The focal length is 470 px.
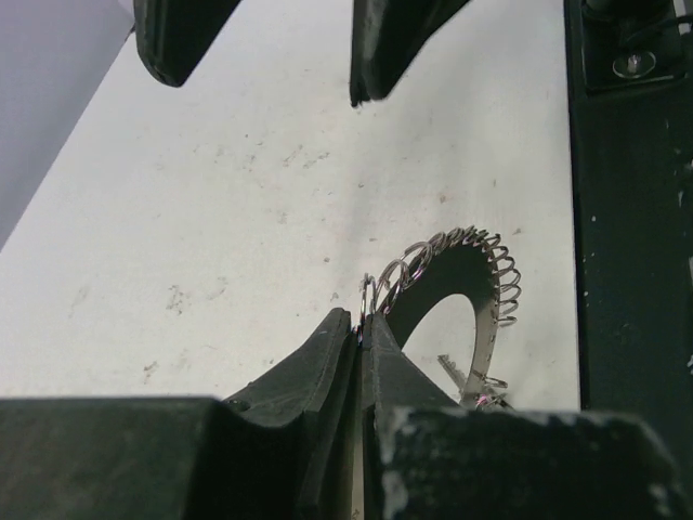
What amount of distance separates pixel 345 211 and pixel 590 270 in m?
0.206

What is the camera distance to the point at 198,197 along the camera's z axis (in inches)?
20.49

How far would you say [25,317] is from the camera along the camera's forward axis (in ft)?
1.790

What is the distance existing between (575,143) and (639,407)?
7.94 inches

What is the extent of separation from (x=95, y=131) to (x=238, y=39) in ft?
0.827

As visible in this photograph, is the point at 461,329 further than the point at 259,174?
No

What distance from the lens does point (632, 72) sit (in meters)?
0.353

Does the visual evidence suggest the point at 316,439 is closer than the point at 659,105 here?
Yes

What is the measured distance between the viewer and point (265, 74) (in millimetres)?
590

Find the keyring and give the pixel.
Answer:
[499,273]

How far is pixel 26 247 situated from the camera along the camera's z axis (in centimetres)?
62.4

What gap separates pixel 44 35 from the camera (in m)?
0.749

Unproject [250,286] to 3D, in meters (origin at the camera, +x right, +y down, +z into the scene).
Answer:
(-0.084, 0.024, 0.422)

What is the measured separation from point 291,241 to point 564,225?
0.229m

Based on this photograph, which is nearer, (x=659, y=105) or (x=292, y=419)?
(x=292, y=419)

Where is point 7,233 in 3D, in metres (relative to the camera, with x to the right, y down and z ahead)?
(-0.465, -0.036, 0.668)

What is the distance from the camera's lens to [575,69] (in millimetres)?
388

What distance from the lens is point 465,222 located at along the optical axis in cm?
35.9
